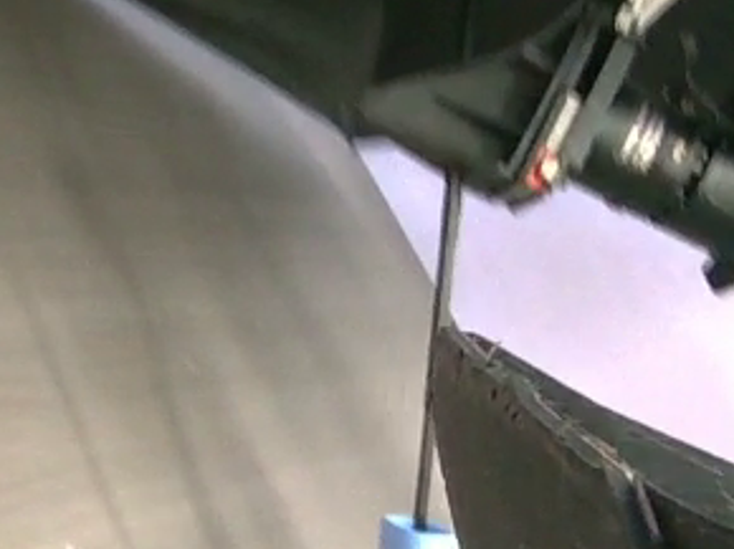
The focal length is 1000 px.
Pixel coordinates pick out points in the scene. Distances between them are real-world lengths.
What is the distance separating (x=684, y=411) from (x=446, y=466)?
0.802 m

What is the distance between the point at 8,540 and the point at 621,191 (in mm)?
337

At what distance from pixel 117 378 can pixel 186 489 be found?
0.076 m

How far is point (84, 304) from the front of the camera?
0.589m

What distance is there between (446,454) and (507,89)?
363 millimetres

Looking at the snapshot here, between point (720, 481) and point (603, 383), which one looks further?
point (603, 383)

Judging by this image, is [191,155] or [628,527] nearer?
[628,527]

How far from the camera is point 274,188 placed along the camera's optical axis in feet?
2.722

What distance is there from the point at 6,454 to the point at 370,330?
0.382m

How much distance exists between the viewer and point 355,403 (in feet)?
2.450

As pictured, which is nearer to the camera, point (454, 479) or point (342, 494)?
point (454, 479)

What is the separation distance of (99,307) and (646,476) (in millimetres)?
540

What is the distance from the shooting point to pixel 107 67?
745mm

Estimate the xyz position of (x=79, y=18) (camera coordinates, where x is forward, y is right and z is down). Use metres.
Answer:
(0.750, -0.225, -0.201)

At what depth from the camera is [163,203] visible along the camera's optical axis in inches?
27.68

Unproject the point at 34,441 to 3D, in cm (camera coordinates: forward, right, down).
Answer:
(50.7, -17.5, 8.9)

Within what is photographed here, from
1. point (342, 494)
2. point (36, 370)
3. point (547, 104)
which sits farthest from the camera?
point (342, 494)

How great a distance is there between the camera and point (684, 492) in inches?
3.43

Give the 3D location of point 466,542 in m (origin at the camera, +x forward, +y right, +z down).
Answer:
(0.134, 0.012, 0.034)

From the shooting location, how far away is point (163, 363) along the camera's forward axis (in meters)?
0.615

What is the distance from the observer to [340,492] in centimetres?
67.8

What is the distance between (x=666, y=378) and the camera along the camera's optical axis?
0.900 meters

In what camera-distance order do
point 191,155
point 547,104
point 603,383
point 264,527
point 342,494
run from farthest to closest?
point 603,383 > point 191,155 > point 342,494 > point 264,527 > point 547,104
